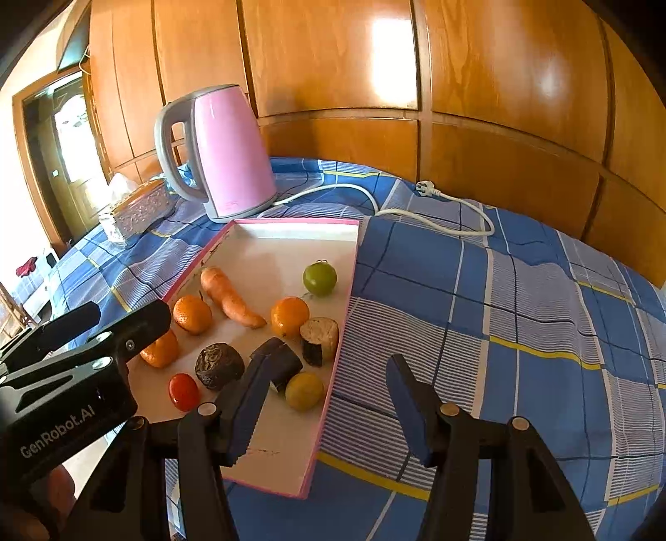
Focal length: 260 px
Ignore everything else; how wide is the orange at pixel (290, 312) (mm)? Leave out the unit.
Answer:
32
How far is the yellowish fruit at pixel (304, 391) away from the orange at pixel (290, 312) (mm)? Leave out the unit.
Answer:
68
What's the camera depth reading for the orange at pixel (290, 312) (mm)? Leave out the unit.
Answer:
206
